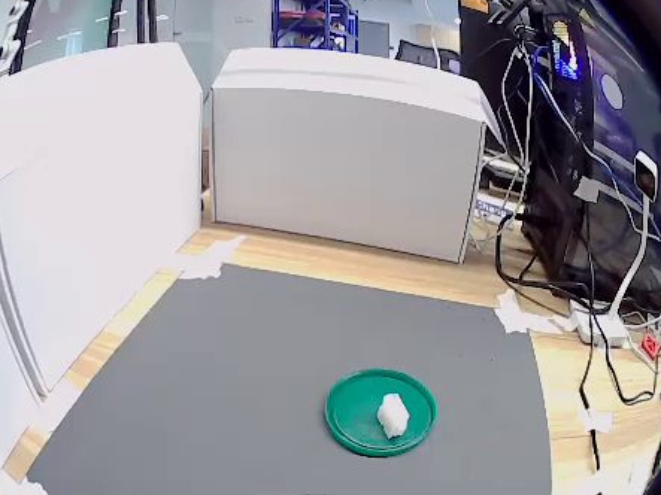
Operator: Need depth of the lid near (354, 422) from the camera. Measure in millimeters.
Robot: 285 millimeters
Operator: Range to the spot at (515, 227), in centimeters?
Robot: 65.9 centimeters
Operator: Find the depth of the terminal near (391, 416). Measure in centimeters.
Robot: 27.7 centimeters
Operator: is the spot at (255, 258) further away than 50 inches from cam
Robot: no
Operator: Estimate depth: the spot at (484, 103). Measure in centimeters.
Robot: 45.0 centimeters
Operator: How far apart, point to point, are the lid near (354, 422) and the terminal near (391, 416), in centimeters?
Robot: 2.8 centimeters
